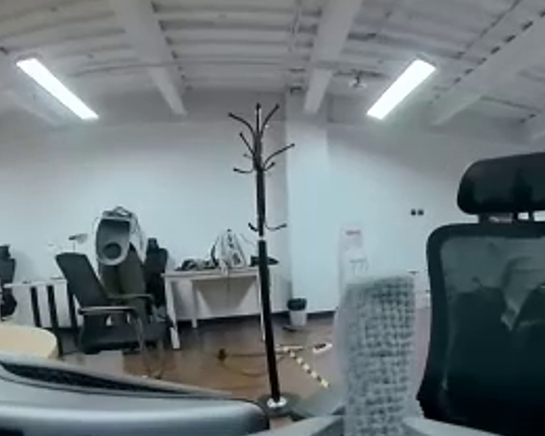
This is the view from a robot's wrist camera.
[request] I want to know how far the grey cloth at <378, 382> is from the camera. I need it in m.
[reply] About 0.08 m.
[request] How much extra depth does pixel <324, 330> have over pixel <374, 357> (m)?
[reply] The gap is 3.22 m.
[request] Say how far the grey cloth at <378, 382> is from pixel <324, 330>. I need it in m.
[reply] It comes to 3.48 m.
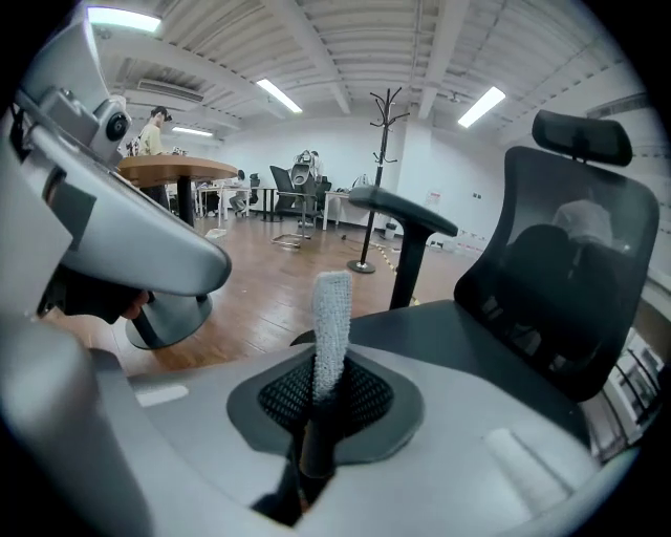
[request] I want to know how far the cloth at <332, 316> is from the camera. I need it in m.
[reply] About 0.09 m.
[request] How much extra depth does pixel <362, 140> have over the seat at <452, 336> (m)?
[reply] The gap is 2.65 m.
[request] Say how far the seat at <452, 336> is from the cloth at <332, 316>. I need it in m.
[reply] It comes to 0.27 m.
